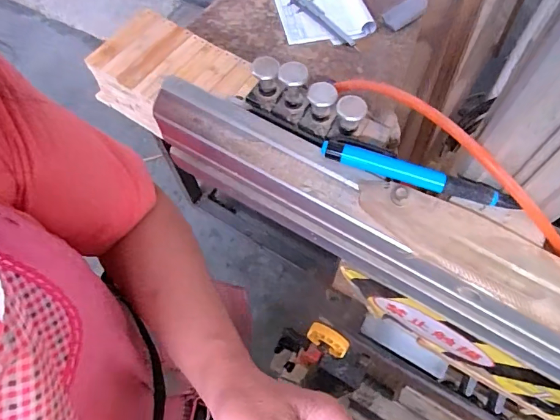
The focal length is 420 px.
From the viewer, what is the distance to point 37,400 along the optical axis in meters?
0.202

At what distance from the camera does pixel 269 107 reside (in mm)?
285

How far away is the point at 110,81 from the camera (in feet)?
2.743

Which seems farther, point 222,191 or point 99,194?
point 222,191

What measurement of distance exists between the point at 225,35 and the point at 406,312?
0.986 m

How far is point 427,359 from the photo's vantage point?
1.498 feet

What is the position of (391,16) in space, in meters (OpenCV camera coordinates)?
(0.323, -0.557, 1.152)

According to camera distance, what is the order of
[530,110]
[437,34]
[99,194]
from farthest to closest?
[437,34]
[99,194]
[530,110]

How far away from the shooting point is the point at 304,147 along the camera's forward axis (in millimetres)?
274

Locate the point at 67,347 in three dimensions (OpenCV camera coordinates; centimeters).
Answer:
(-12.4, 8.1, 26.0)

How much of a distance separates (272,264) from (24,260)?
125.2 cm

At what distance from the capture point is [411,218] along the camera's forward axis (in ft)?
0.816

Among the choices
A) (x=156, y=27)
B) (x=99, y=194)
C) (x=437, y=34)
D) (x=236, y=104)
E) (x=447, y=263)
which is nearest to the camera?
(x=447, y=263)

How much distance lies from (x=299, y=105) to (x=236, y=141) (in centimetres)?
4.9

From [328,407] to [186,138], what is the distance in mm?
204

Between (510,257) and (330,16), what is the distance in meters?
1.107

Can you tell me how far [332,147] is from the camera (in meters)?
0.264

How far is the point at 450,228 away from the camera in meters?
0.244

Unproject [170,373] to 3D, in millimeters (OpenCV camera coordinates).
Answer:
(-113, 173, 458)

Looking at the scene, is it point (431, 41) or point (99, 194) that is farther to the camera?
point (431, 41)

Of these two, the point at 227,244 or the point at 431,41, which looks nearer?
the point at 431,41

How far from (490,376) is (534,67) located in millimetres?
275

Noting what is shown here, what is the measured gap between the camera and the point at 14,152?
23.3 cm
